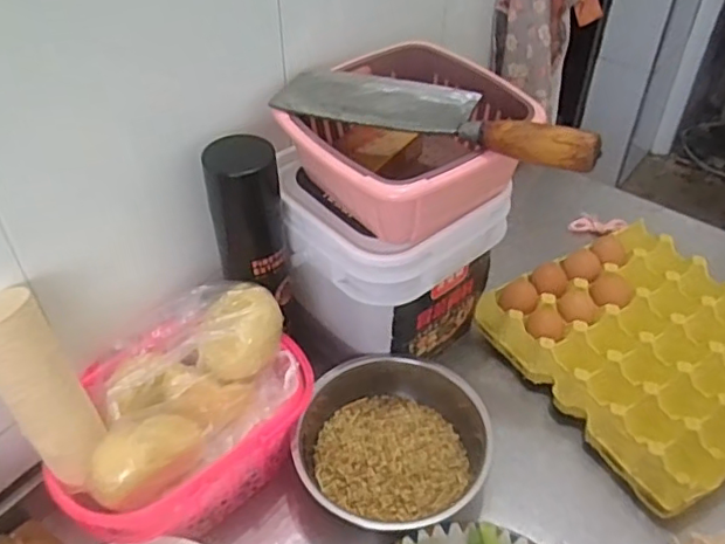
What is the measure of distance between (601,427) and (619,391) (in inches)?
1.96

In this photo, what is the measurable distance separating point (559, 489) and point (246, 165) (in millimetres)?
429

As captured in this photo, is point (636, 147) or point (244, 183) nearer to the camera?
point (244, 183)

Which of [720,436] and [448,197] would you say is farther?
[720,436]

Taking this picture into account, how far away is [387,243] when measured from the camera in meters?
0.610

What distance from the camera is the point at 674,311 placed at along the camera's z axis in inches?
30.22

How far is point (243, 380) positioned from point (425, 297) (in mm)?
190

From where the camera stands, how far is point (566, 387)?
0.698 metres

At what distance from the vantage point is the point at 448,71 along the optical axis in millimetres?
687

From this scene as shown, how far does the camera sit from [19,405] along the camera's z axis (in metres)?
0.510

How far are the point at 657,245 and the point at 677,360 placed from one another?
0.598 ft

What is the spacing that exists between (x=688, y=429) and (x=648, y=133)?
82.49 inches

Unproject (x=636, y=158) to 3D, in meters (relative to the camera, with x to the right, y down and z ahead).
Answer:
(1.010, -0.418, 2.465)

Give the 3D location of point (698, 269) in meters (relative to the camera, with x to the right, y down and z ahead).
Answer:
(0.402, -0.003, 0.799)

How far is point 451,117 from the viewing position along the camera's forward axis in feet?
1.921

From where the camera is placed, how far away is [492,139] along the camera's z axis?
1.829 feet

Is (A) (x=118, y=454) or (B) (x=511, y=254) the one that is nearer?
(A) (x=118, y=454)

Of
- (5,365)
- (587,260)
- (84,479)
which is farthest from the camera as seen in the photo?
(587,260)

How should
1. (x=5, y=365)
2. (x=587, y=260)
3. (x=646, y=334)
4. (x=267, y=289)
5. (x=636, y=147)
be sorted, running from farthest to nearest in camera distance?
(x=636, y=147) > (x=587, y=260) > (x=646, y=334) > (x=267, y=289) > (x=5, y=365)

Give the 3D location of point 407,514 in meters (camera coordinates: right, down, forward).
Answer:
(0.041, 0.218, 0.612)

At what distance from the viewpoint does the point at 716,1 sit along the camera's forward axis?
6.867ft

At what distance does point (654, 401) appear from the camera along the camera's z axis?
67.3 cm

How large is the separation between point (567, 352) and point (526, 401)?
72mm
